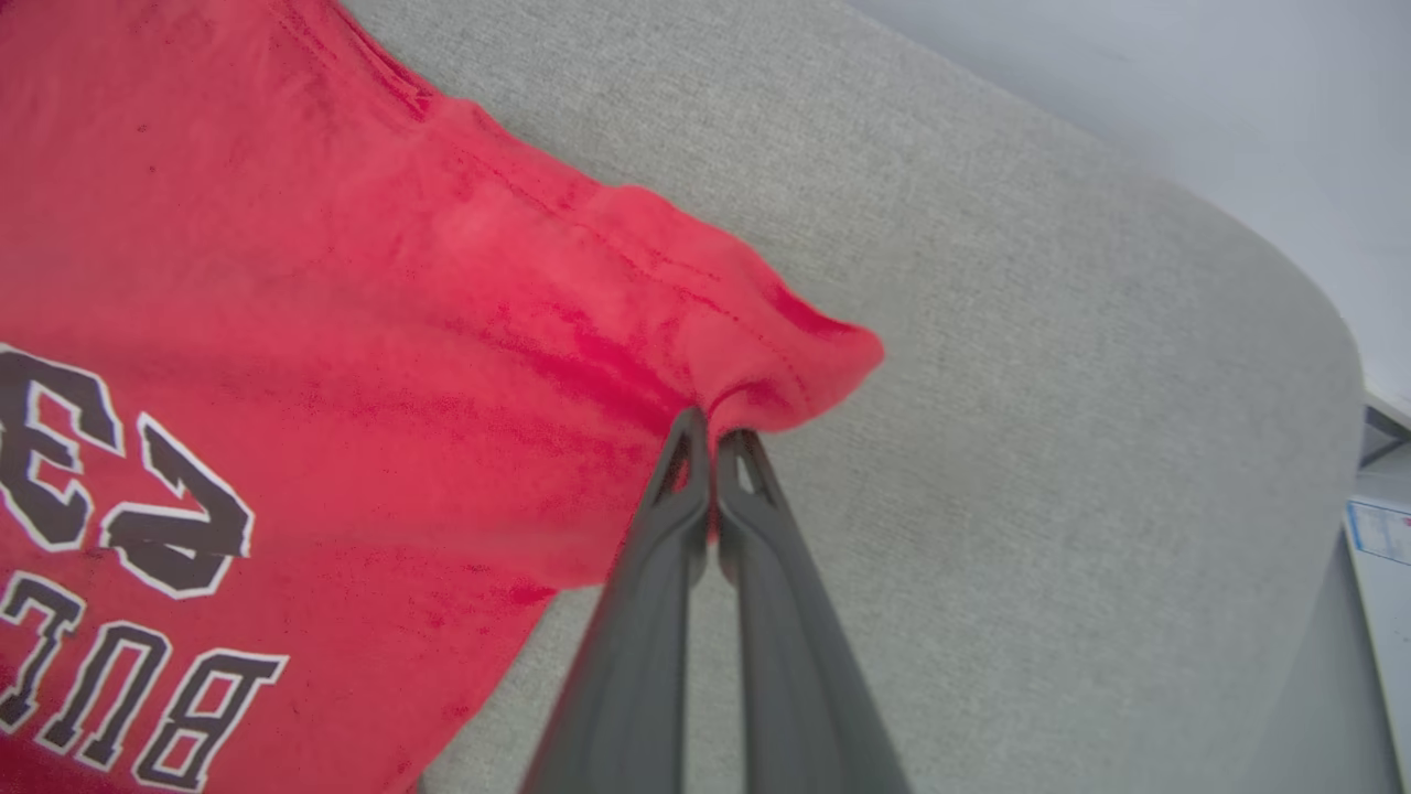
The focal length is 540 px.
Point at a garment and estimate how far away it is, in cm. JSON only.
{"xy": [277, 277], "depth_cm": 17.7}
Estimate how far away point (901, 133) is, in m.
0.223
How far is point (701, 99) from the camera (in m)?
0.210
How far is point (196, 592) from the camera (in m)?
0.181
